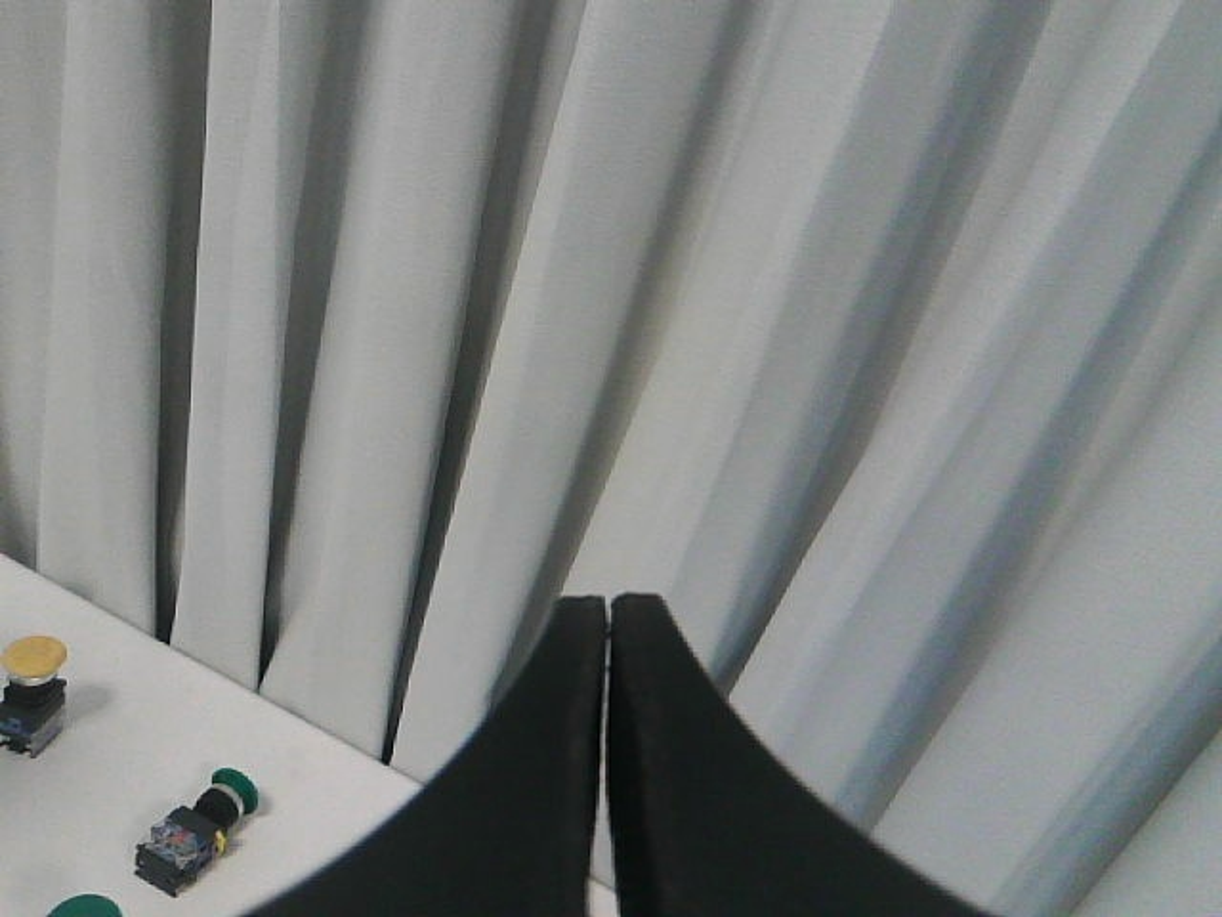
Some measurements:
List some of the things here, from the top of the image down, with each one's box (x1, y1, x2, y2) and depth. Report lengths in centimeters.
white curtain: [0, 0, 1222, 917]; 52.6 cm
small bottle with green cap: [136, 768, 260, 896]; 60.2 cm

